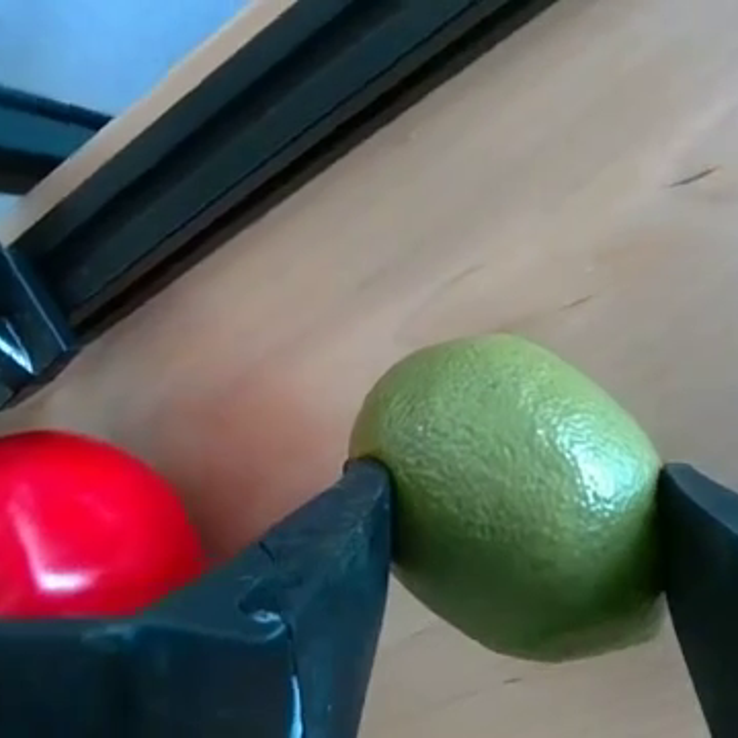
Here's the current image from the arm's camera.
1. If the image were rotated 180 degrees in its own plane, which side of the green lime at (515, 503) would the red tomato at (15, 521) be on, left or right?
right
2. Suppose someone at the camera is told the red tomato at (15, 521) is leftward of the green lime at (515, 503). Were they told the truth?
yes
